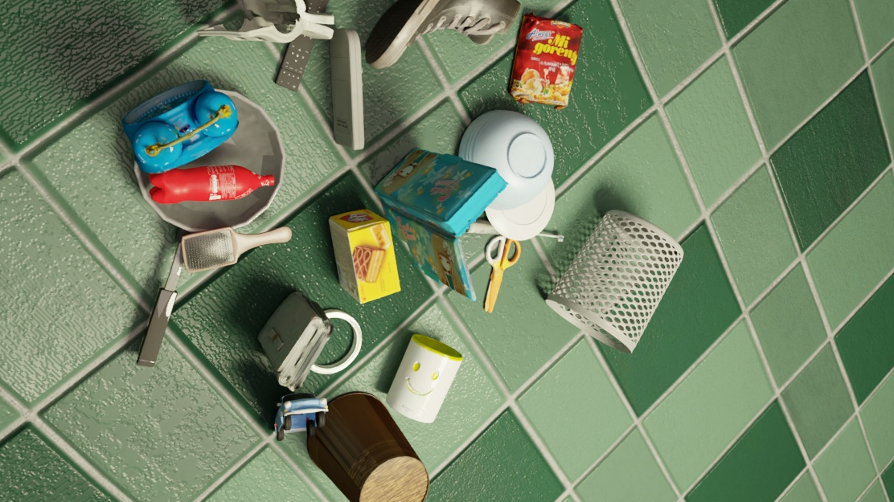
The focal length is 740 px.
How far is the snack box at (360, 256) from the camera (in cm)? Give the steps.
Opposite edges: (357, 210), (372, 301)
Actual size across the view ≈ 12.6 cm
Apparent size = √((372 - 357)² + (301 - 210)²) = 92 px
Distance = focal length × actual size / apparent size = 740 × 12.6 / 92 = 101.3 cm
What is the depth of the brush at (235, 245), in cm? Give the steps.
Opposite edges: (180, 255), (292, 234)
Actual size across the view ≈ 14.1 cm
Apparent size = √((292 - 180)² + (255 - 234)²) = 114 px
Distance = focal length × actual size / apparent size = 740 × 14.1 / 114 = 91.5 cm
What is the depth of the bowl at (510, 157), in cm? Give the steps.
Opposite edges: (504, 109), (504, 210)
Actual size across the view ≈ 14.7 cm
Apparent size = 210 - 109 = 101 px
Distance = focal length × actual size / apparent size = 740 × 14.7 / 101 = 107.7 cm
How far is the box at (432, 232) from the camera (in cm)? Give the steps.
Opposite edges: (457, 156), (425, 275)
Actual size across the view ≈ 16.0 cm
Apparent size = √((457 - 425)² + (275 - 156)²) = 123 px
Distance = focal length × actual size / apparent size = 740 × 16.0 / 123 = 96.3 cm
